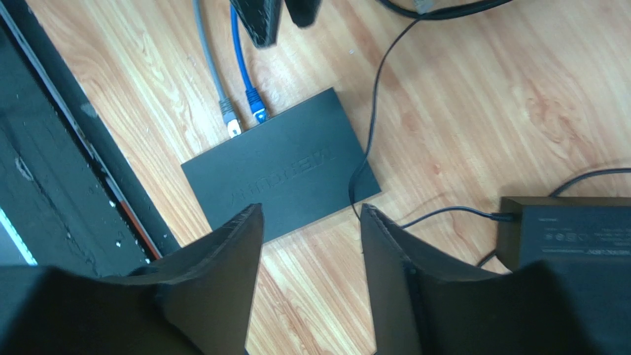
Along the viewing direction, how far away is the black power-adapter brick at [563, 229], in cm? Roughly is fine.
Approximately 24cm.
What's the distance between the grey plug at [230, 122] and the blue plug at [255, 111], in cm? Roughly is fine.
Approximately 3cm.
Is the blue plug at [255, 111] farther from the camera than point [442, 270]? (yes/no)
Yes.
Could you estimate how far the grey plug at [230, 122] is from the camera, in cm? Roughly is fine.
Approximately 30cm.
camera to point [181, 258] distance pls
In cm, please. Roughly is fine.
Approximately 9cm.
